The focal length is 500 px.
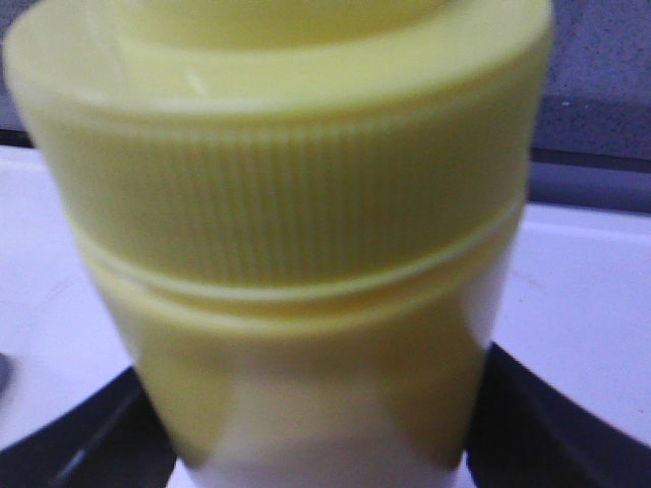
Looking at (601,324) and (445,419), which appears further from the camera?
(601,324)

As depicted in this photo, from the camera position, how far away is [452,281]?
0.306ft

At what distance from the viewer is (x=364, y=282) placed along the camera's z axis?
2.49 inches

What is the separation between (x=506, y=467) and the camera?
0.213ft

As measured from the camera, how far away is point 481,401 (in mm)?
63

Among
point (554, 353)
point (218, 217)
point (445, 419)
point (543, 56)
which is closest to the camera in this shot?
point (218, 217)

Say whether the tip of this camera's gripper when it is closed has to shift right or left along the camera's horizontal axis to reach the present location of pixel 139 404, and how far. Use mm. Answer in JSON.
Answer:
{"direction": "left", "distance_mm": 24}

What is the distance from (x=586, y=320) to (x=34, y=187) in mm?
402

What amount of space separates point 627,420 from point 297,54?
287 mm

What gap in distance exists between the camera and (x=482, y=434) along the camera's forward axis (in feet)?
0.243

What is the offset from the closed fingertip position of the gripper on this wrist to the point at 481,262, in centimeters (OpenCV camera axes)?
(3.5, -2.5, 0.4)

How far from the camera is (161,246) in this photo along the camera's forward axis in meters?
0.060

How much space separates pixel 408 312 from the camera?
2.60 inches

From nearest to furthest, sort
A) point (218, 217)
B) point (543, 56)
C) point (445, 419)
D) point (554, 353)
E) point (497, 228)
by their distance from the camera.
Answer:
1. point (218, 217)
2. point (445, 419)
3. point (497, 228)
4. point (543, 56)
5. point (554, 353)

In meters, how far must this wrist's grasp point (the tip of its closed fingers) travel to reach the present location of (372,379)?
0.062

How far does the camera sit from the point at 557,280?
1.091 feet

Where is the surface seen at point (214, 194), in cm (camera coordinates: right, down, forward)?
(-1.2, -0.4, 5.5)

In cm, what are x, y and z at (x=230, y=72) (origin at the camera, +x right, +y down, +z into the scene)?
(-1.3, -2.3, 7.3)

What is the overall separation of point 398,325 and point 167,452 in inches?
1.42

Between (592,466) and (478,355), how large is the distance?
0.020 meters

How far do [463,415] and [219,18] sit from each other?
0.243ft

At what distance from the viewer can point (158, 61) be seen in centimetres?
8.4

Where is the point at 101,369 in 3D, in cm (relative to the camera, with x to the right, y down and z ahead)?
(-12.8, 8.0, 29.4)

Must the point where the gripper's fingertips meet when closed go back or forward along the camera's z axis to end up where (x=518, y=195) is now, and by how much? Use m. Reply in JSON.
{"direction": "forward", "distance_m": 0.048}

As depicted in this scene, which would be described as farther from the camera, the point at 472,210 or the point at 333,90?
the point at 472,210

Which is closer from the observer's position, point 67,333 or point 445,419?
point 445,419
